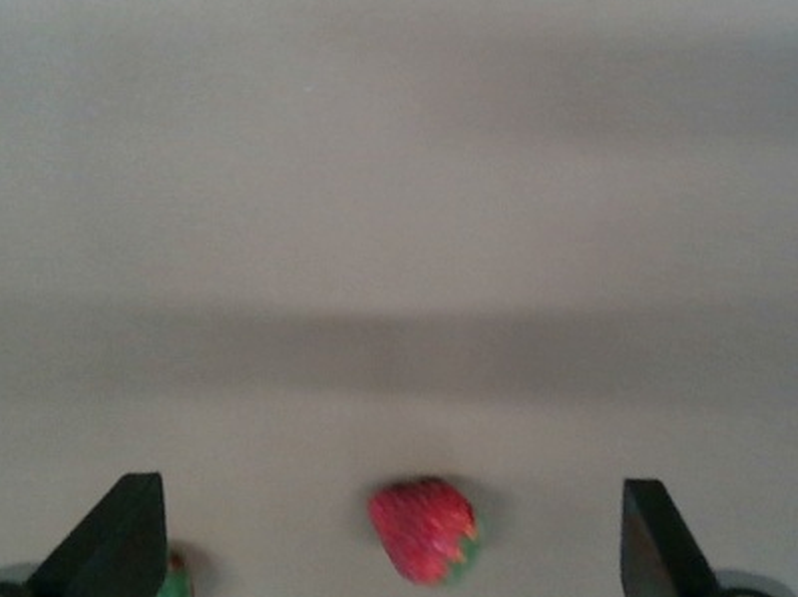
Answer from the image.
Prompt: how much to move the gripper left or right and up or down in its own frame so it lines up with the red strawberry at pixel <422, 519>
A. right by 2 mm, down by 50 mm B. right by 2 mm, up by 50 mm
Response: A

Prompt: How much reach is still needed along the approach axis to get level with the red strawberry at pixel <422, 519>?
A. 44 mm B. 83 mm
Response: B

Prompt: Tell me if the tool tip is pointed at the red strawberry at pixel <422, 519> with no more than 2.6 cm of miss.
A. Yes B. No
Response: B

